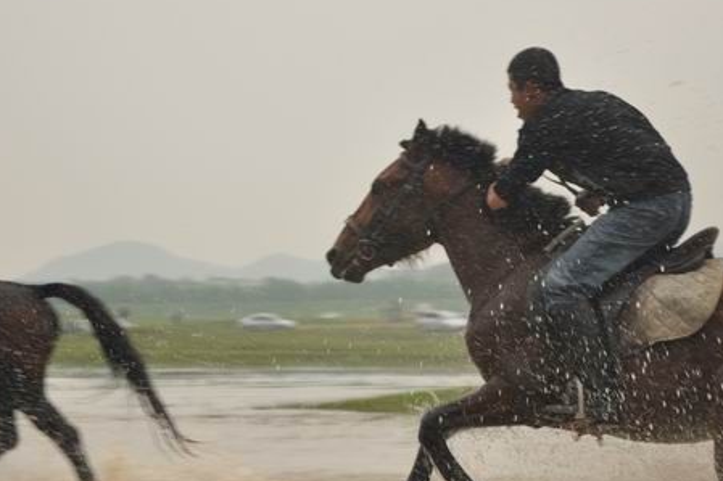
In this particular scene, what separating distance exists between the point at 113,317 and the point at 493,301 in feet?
15.8

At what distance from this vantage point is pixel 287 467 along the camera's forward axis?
15580mm

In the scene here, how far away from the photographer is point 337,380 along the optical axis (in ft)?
104

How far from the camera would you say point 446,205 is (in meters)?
10.2

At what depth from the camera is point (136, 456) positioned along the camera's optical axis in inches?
667

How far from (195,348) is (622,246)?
41.6m

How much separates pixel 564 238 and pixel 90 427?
12102mm

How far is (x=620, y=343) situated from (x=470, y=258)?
117cm

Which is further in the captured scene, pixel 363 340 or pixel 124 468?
pixel 363 340

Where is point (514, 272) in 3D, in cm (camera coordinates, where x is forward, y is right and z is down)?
(983, 85, 18)

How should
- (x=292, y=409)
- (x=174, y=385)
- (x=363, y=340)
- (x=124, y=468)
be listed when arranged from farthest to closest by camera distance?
(x=363, y=340) → (x=174, y=385) → (x=292, y=409) → (x=124, y=468)

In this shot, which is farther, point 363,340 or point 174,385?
point 363,340

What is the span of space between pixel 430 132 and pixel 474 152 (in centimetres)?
28

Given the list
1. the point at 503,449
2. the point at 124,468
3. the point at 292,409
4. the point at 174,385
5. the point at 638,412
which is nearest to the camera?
the point at 638,412

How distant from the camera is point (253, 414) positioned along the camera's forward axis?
885 inches

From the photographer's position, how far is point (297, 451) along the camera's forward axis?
17.1m

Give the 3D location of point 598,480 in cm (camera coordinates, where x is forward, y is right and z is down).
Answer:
(1272, 170, 172)

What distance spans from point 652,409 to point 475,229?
1539 millimetres

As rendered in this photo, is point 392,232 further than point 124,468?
No

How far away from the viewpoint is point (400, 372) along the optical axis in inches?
1374

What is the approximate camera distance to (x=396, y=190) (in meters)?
10.3

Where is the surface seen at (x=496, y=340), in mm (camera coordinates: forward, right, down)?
(9625, 733, 541)

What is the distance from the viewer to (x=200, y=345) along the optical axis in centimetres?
5329
